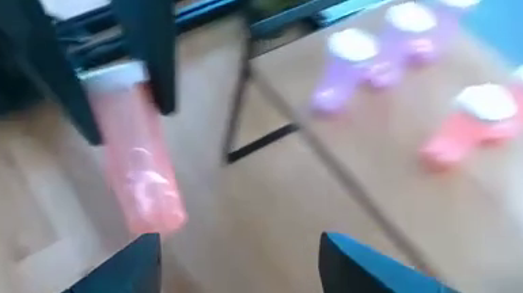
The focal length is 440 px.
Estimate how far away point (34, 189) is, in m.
0.44
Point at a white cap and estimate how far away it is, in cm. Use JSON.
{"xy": [485, 101], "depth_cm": 26.2}
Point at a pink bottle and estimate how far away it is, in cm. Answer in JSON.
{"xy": [140, 178], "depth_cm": 16.1}
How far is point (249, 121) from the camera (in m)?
0.51
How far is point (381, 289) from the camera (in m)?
0.08
